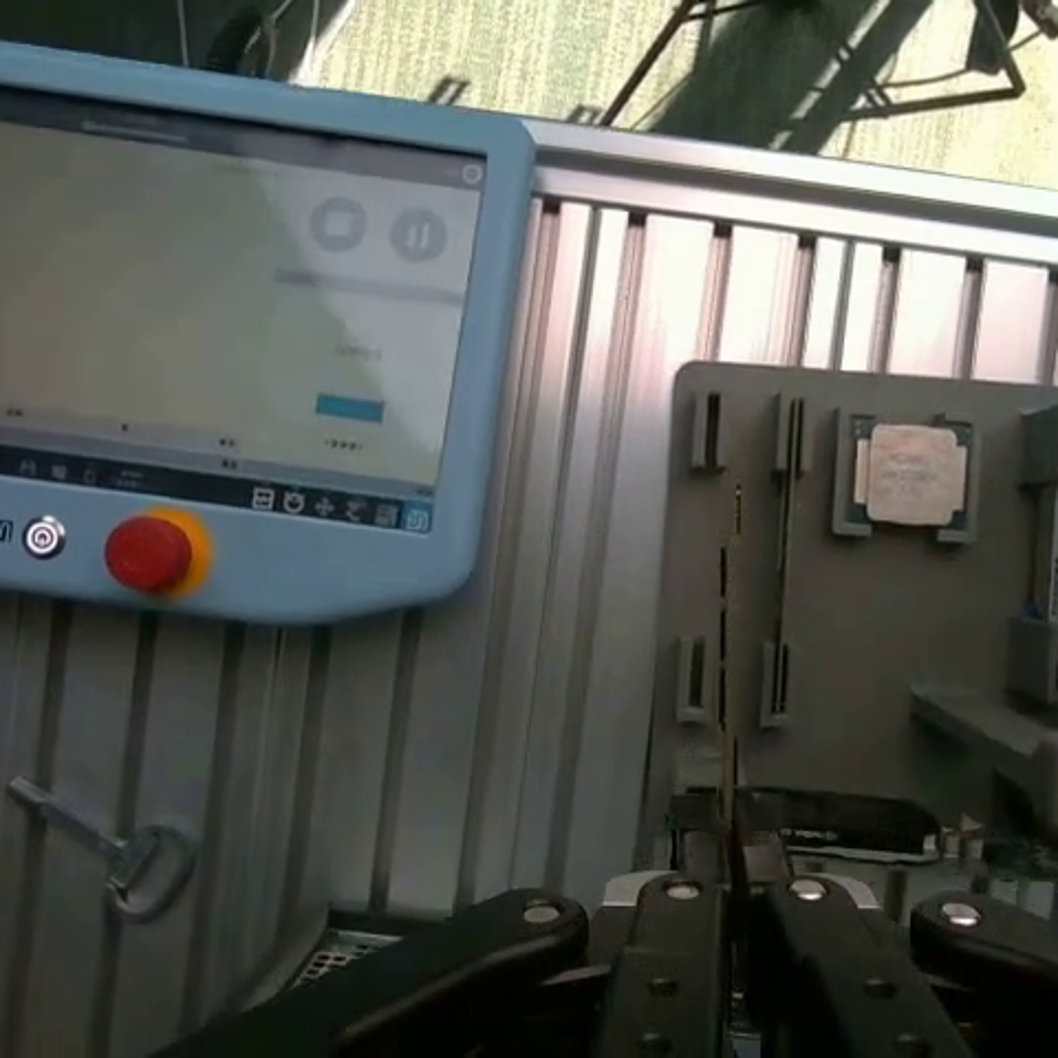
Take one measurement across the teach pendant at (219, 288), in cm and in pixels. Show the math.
Physical size: about 22.3 cm
Edge pixels: (174, 607), (249, 81)
Size in the image = sqrt((249 - 174)^2 + (607 - 81)^2) = 531 px
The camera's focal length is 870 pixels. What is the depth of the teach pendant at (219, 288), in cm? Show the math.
Depth = focal length * physical size / size in the image = 870 * 22.3 / 531 = 36.5 cm
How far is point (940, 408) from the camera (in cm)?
39.7
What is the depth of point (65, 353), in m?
0.36
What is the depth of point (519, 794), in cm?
39.6
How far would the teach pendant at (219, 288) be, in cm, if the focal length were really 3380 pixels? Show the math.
Depth = focal length * physical size / size in the image = 3380 * 22.3 / 531 = 141.9 cm
